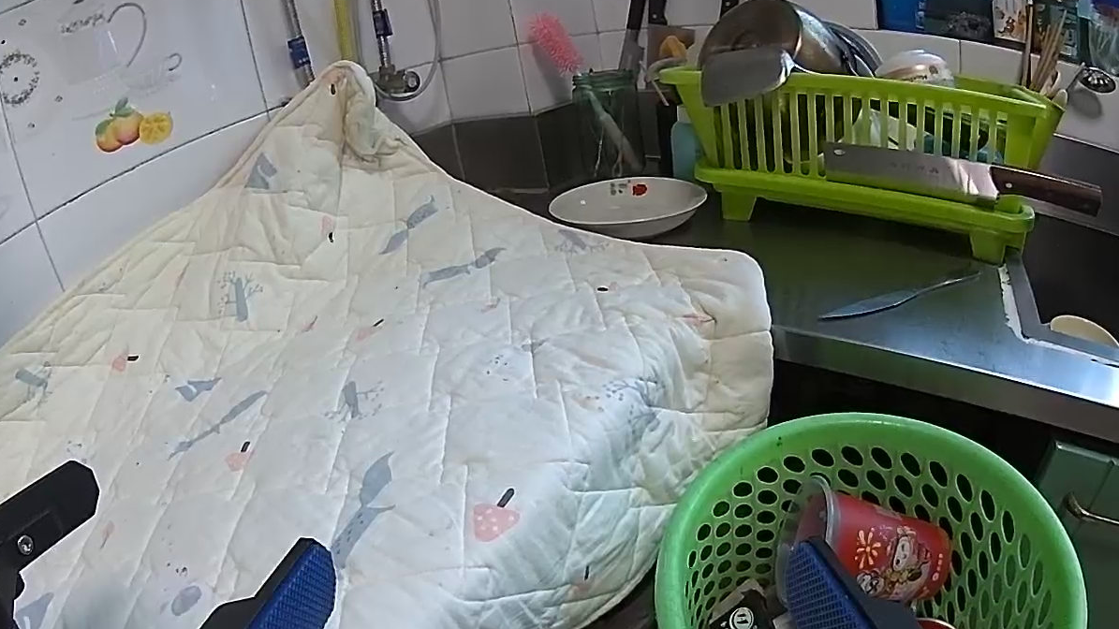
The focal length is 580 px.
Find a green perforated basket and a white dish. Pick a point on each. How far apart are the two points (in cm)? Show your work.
Green perforated basket: at (1012, 597), depth ≈ 27.6 cm
White dish: at (627, 200), depth ≈ 70.3 cm
Gap across the image ≈ 43.2 cm
Depth gap = 70.3 - 27.6 = 42.7 cm
Distance = √(gap across the image² + depth gap²) = √(43.2² + 42.7²) = 60.7 cm
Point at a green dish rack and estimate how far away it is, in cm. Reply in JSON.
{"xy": [762, 145], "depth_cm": 55.5}
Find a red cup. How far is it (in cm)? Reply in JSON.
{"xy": [897, 555], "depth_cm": 32.0}
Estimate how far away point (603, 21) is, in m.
0.857
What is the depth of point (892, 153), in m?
0.461
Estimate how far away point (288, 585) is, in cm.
8.9
